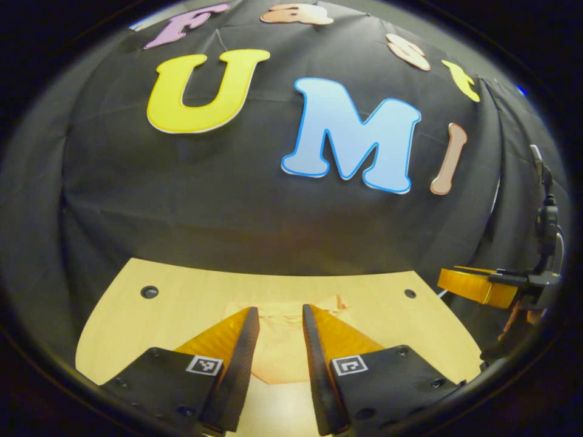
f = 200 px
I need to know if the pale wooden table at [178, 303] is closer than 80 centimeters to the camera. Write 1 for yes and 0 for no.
1
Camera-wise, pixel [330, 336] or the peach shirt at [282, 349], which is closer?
pixel [330, 336]
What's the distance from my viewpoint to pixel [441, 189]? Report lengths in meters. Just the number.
0.564
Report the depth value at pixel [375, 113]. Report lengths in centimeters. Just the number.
45.7
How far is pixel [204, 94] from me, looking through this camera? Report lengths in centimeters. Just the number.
39.2
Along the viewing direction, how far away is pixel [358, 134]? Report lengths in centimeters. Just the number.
48.4
